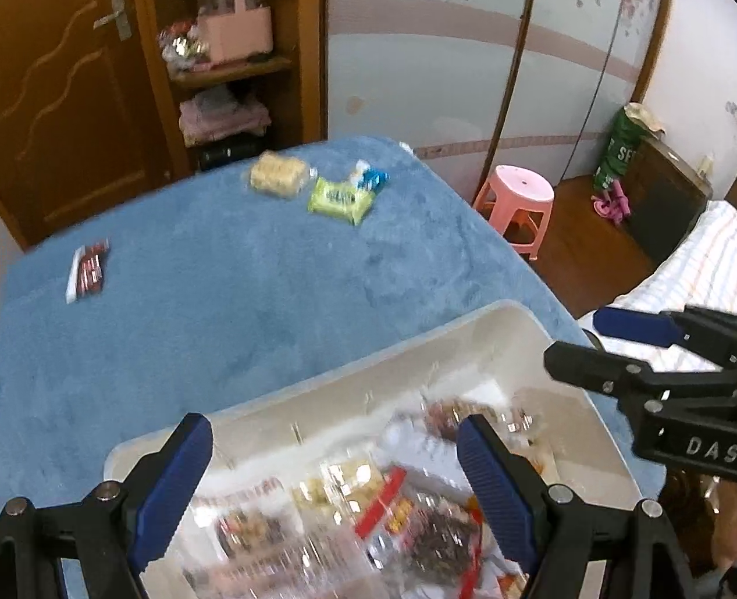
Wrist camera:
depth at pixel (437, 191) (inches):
18.9
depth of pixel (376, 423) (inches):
10.9
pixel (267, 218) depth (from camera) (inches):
16.3
